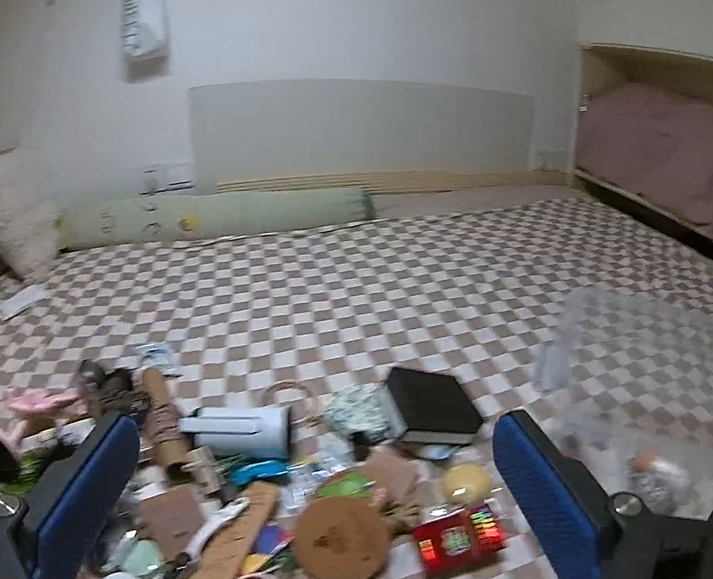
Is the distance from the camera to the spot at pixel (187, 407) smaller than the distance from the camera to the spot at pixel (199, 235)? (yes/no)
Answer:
yes
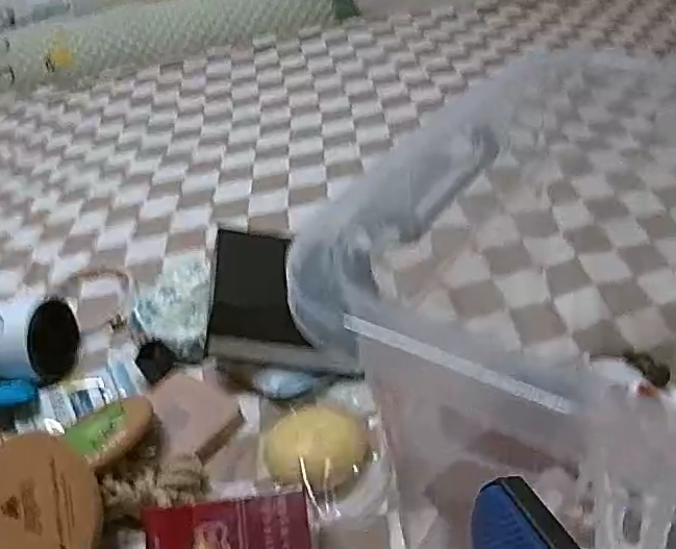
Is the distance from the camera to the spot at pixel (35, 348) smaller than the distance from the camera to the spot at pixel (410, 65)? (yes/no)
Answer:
yes
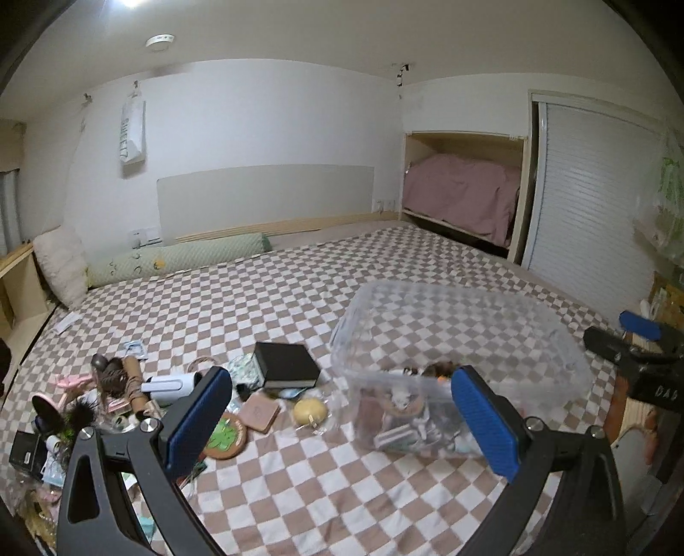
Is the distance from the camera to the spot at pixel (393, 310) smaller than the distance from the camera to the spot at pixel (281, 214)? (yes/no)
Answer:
yes
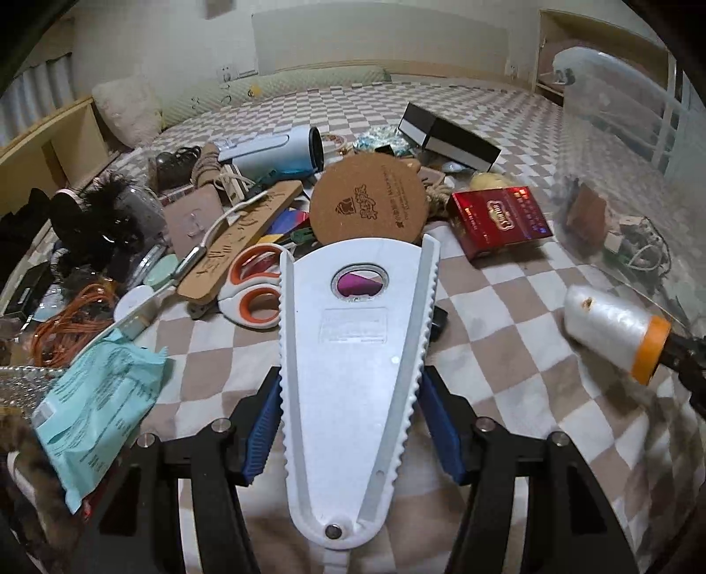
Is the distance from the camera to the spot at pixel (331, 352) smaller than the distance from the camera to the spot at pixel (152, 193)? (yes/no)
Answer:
yes
